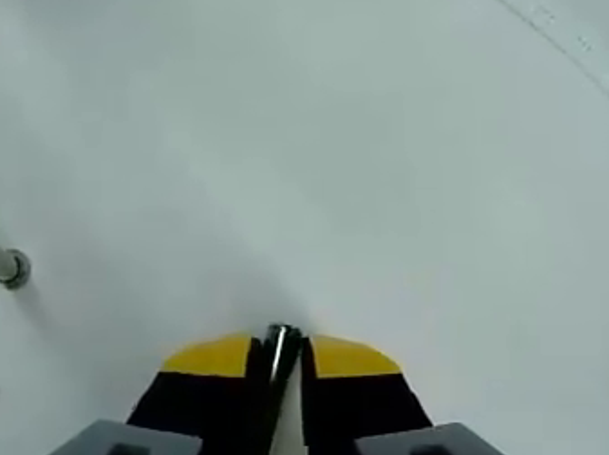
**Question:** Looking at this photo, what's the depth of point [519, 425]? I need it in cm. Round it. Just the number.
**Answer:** 13

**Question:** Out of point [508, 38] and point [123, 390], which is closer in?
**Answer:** point [123, 390]

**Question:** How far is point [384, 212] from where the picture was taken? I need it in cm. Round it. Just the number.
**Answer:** 15

